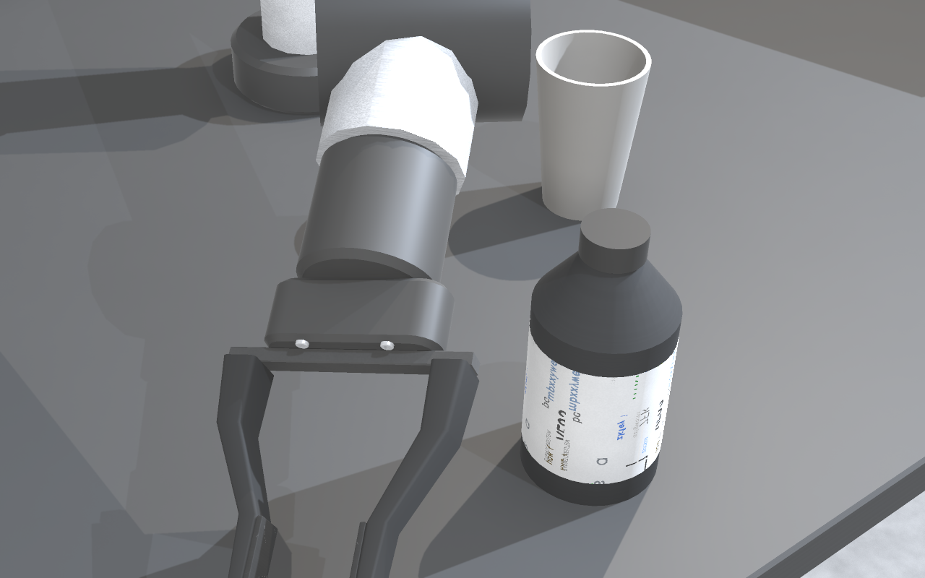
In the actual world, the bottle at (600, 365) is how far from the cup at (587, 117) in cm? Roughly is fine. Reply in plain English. I'd say 22 centimeters.
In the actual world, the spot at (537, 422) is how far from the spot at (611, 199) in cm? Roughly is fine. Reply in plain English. I'd say 23 centimeters.
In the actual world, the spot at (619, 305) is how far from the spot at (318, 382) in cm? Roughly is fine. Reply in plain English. I'd say 19 centimeters.
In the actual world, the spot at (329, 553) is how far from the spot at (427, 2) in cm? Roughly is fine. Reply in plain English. I'd say 25 centimeters.
